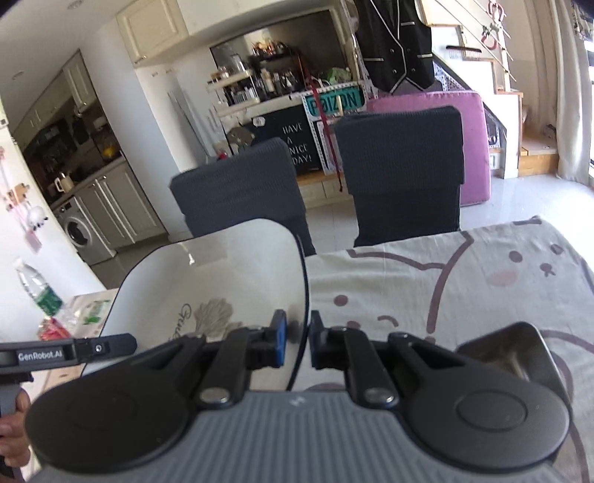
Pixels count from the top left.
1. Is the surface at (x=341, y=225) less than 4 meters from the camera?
yes
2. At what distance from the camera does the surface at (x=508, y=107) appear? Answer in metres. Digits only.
1.34
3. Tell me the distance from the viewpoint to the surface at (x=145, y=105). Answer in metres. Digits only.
1.57
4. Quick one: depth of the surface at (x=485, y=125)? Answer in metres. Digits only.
1.30
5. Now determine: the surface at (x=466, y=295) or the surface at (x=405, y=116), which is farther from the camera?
surface at (x=405, y=116)
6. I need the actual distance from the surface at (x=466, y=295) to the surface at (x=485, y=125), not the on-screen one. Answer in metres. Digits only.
1.63
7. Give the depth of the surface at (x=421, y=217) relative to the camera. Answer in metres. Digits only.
0.87
